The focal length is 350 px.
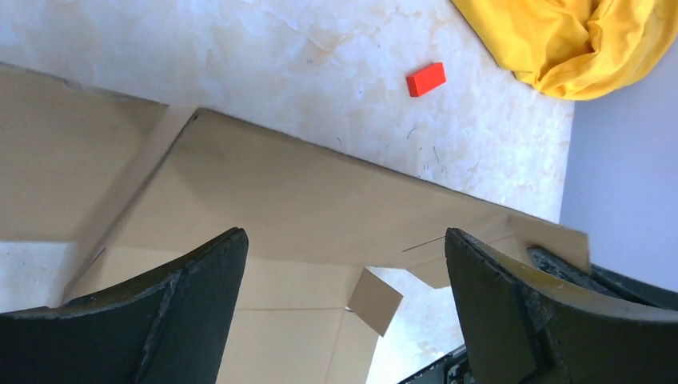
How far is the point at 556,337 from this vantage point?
0.227ft

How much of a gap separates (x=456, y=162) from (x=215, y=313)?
1.391ft

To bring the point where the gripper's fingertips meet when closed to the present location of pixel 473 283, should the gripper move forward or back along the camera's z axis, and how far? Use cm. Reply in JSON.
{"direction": "back", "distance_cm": 3.6}

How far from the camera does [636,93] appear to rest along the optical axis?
62.3 cm

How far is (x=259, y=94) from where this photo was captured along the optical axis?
30.9cm

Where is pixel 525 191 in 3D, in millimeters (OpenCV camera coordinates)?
(315, -1, 597)

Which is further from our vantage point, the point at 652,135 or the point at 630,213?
the point at 630,213

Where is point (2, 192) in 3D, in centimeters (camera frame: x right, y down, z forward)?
(-20.3, 0.0, 20.3)

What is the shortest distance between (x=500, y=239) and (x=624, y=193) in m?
0.553

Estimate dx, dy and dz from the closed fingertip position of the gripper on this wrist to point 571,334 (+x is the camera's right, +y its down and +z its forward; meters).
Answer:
(0.043, 0.008, -0.085)

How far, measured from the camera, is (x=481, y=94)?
1.573ft

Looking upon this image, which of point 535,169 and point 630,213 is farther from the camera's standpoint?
point 630,213

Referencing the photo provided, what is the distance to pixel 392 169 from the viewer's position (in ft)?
1.362

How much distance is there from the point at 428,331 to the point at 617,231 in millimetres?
467

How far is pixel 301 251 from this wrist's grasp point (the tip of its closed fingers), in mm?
191

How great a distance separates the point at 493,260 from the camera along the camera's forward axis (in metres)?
0.102

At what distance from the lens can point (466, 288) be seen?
0.393 feet

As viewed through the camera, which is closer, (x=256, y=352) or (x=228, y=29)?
(x=228, y=29)

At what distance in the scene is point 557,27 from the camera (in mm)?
506

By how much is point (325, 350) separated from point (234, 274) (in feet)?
1.062

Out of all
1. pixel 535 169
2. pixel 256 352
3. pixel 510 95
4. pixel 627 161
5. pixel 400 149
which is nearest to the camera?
pixel 256 352

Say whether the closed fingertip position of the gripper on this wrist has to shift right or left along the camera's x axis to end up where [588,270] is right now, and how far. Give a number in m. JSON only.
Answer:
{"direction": "right", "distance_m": 0.178}

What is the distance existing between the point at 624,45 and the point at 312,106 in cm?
48.2

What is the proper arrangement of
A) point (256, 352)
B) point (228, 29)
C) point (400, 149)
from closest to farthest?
point (228, 29) < point (256, 352) < point (400, 149)

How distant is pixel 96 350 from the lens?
6.0 centimetres

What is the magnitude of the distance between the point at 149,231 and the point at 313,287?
0.618 ft

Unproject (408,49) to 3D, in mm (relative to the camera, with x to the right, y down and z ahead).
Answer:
(73, -163, 393)
